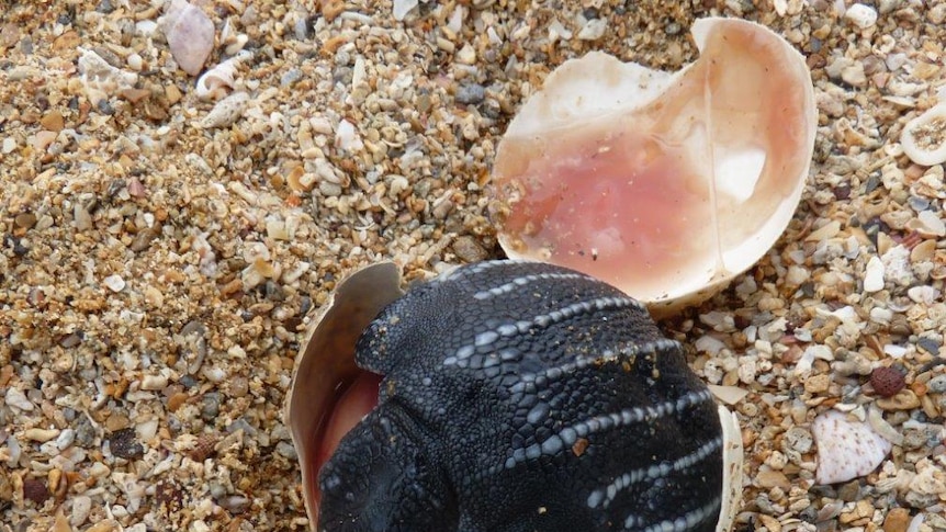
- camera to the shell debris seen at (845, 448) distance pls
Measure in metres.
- approximately 0.18 m
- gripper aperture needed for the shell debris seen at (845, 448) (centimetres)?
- approximately 1 cm
